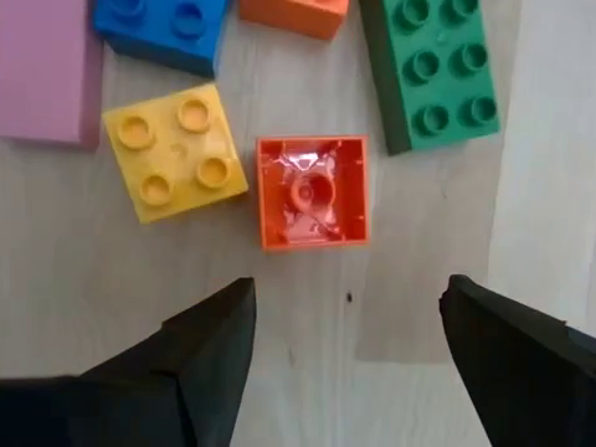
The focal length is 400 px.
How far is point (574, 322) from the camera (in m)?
0.16
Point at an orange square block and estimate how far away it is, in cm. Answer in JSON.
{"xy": [311, 168], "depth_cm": 11.7}
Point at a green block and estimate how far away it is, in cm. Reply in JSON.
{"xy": [426, 36], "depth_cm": 12.3}
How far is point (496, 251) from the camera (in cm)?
15.2
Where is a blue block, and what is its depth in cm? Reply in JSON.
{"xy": [164, 31], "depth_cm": 10.9}
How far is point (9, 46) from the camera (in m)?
0.11
